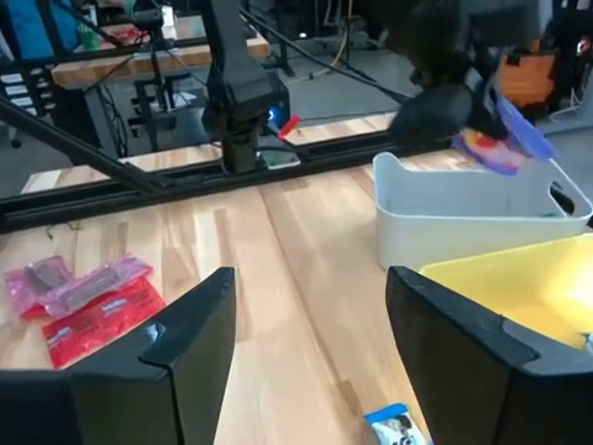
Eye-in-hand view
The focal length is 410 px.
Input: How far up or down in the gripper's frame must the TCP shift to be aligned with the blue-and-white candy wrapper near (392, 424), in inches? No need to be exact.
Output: 7 in down
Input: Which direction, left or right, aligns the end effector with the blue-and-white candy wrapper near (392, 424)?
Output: right
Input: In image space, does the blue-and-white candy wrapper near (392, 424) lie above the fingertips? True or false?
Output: false
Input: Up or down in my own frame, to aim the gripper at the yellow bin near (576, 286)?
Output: down
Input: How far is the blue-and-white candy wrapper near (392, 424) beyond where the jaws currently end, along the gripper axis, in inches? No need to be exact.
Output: 5 in
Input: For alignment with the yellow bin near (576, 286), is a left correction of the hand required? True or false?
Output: false
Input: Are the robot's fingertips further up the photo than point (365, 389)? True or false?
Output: true
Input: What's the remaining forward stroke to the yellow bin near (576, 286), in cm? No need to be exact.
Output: 23 cm
